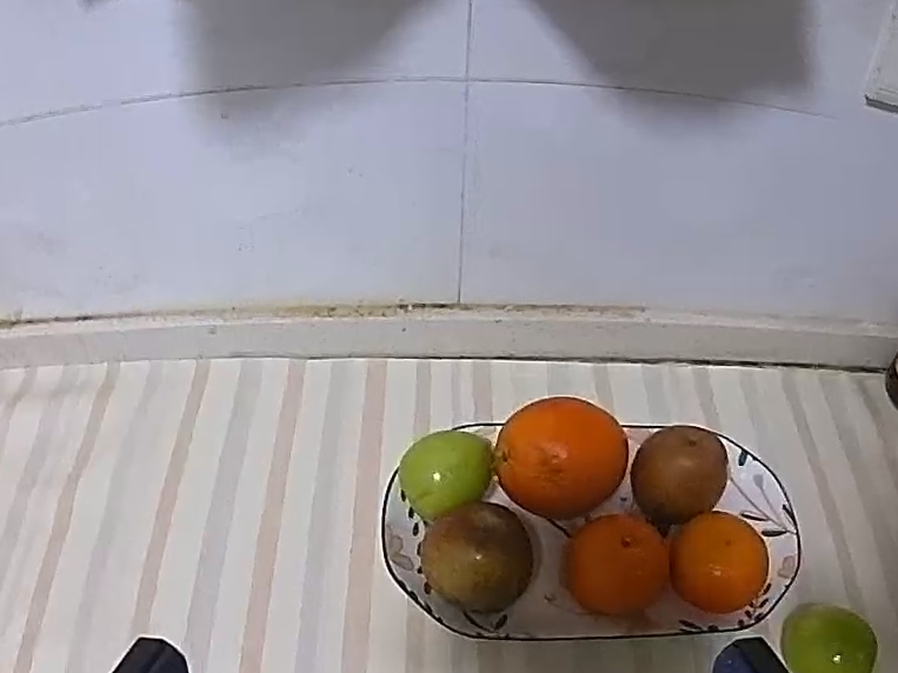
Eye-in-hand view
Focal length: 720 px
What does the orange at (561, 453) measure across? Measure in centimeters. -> 8.1 cm.
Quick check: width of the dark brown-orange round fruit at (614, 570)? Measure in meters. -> 0.062 m.
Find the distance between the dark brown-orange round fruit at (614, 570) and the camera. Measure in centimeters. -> 39.5 cm.
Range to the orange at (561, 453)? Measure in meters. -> 0.414 m.
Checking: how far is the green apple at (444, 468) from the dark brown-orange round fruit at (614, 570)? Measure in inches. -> 4.6 in.
